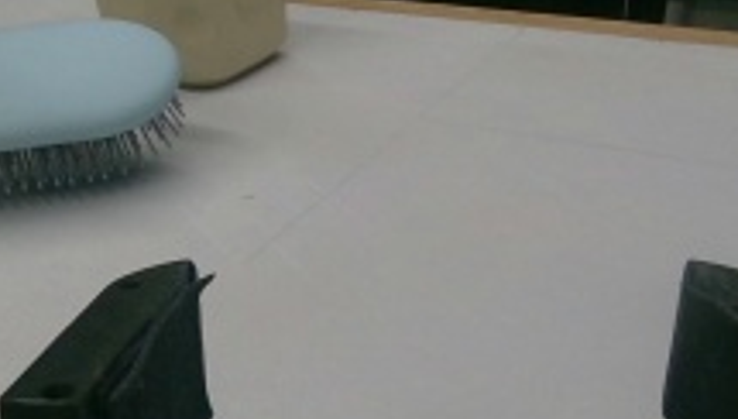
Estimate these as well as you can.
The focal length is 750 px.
### Tell me which of the point at (73, 159) and the point at (533, 87) is more distant from the lens.
the point at (533, 87)

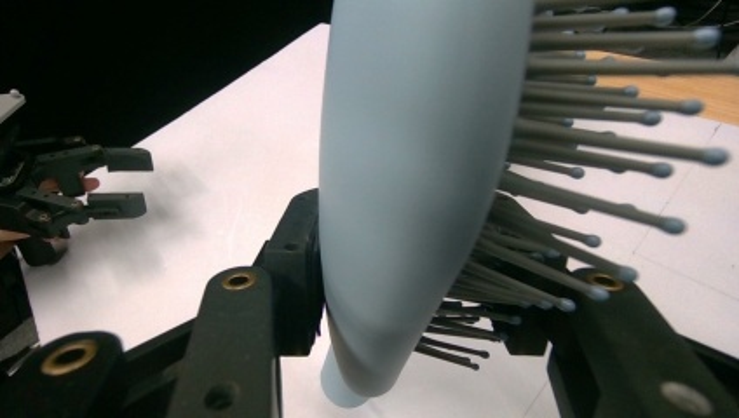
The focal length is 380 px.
### Tell me which of the point at (65, 209) and the point at (264, 145) is more distant from the lens.
the point at (264, 145)

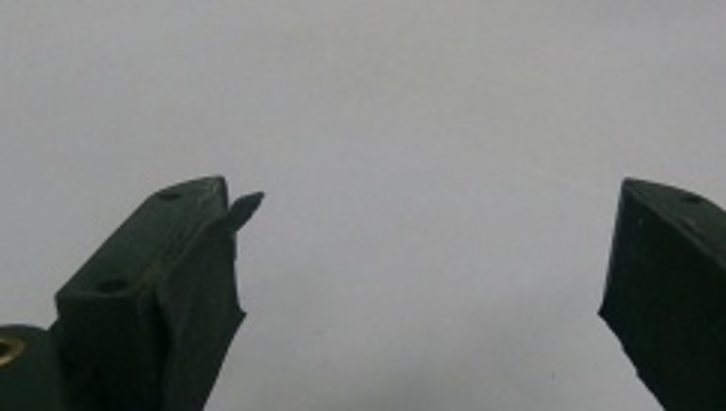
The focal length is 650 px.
### Tell me which of the point at (259, 106) and the point at (397, 289) is more distant from the lens.
the point at (259, 106)

